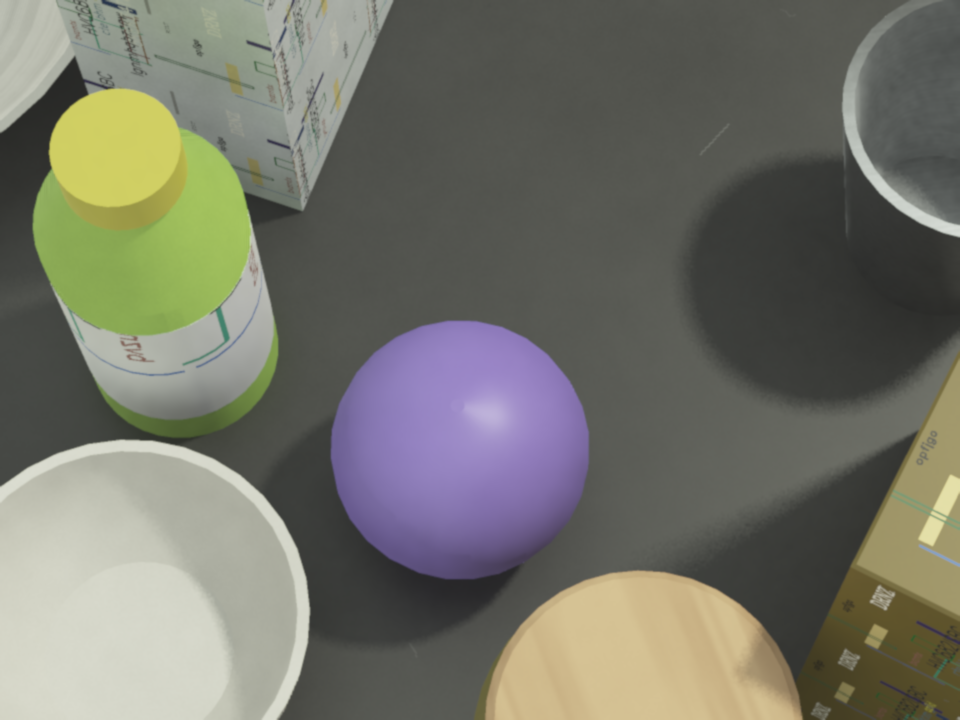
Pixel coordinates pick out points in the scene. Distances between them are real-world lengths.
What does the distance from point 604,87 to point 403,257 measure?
0.079 m

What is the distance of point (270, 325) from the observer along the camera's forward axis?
2.121ft

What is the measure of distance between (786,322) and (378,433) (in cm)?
13.6

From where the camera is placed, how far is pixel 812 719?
1.941 feet

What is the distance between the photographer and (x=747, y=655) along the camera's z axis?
1.678ft

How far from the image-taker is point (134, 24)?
60.9cm

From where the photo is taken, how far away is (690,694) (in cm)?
50.8

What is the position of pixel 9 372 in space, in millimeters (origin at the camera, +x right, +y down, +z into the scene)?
(-130, 3, 667)

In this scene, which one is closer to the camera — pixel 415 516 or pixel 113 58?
pixel 415 516

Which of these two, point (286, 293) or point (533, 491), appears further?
point (286, 293)

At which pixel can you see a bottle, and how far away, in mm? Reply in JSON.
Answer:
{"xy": [155, 266], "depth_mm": 568}

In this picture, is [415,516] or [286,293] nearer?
[415,516]

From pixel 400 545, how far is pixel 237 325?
70 mm

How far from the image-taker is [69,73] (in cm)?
70.0

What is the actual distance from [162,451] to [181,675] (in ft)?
0.200

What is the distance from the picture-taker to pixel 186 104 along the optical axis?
643mm

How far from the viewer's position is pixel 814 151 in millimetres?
689

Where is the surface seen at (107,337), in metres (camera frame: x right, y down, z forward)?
(-0.092, -0.006, 0.594)
